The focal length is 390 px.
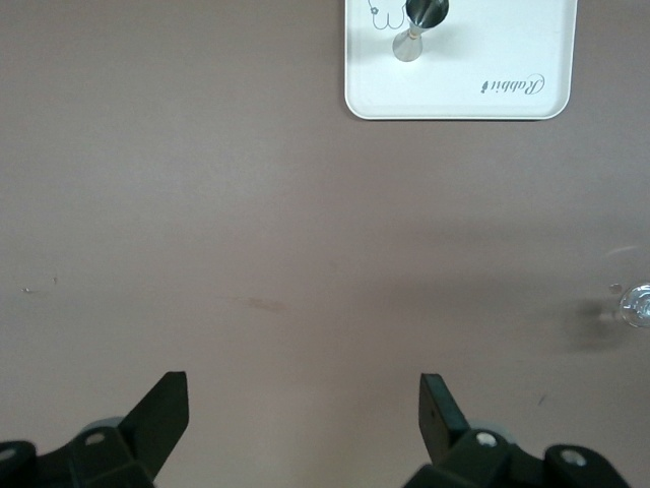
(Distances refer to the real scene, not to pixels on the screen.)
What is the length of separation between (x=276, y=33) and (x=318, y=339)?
0.441 m

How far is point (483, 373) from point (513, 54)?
1.519 ft

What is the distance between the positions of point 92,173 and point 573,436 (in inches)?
32.84

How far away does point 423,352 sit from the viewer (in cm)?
59.8

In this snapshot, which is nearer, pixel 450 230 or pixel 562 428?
pixel 450 230

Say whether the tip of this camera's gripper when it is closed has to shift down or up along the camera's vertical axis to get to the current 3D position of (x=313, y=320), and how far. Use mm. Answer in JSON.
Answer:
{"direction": "down", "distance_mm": 47}

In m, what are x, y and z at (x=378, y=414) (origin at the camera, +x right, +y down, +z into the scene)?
(0.078, 0.259, 0.613)

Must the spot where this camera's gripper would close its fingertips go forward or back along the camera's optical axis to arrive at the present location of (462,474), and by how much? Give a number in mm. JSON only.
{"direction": "back", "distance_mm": 76}

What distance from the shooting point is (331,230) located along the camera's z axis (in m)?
0.574

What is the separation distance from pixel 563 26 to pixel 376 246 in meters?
0.390

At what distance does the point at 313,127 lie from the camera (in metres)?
0.554

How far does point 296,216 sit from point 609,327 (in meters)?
0.501

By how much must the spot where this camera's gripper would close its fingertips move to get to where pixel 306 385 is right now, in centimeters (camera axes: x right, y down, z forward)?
(-2.4, 15.0, 44.4)

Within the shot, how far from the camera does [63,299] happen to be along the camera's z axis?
59.6 centimetres

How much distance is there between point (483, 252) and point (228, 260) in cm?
37.7

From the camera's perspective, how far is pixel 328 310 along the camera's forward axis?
23.27 inches

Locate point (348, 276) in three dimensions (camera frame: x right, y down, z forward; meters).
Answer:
(0.030, 0.041, 0.583)

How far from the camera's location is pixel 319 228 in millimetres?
574

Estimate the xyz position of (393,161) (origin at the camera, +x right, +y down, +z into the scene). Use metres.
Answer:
(0.093, -0.124, 0.559)

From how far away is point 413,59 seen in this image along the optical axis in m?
0.538

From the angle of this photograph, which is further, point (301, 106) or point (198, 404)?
point (198, 404)

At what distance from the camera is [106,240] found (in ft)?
1.909

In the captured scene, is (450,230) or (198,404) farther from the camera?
(198,404)

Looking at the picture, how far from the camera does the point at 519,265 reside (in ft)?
1.895

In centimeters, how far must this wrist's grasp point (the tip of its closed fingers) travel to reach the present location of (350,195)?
42.8
